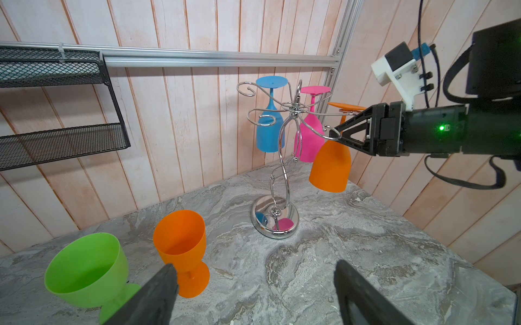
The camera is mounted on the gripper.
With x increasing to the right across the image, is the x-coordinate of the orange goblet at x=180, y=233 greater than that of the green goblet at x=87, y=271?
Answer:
Yes
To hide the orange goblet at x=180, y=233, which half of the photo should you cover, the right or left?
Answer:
Left
